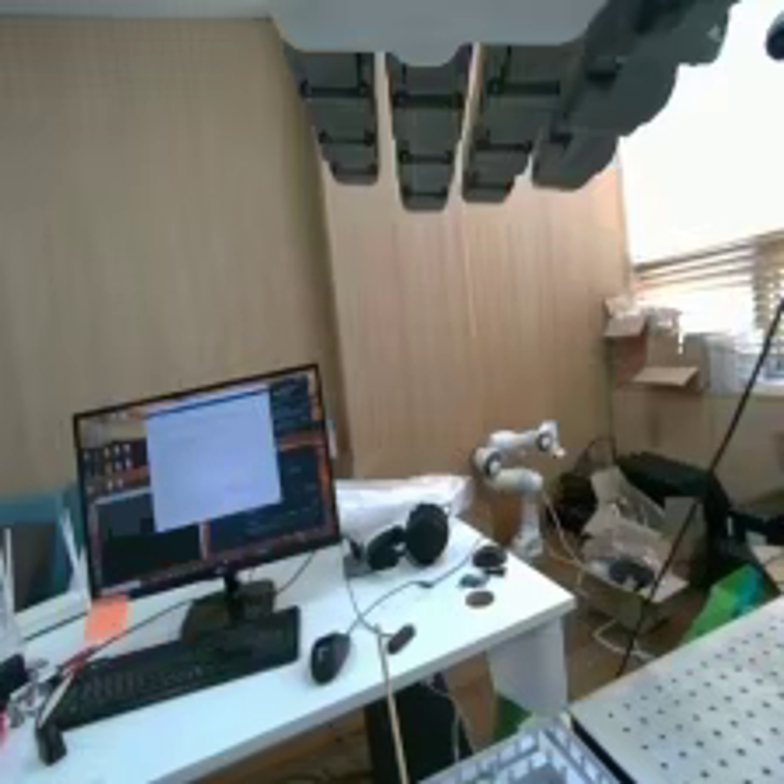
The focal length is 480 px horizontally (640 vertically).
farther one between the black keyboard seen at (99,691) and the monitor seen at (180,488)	monitor
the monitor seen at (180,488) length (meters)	0.519
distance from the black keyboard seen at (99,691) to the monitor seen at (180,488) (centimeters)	31.9
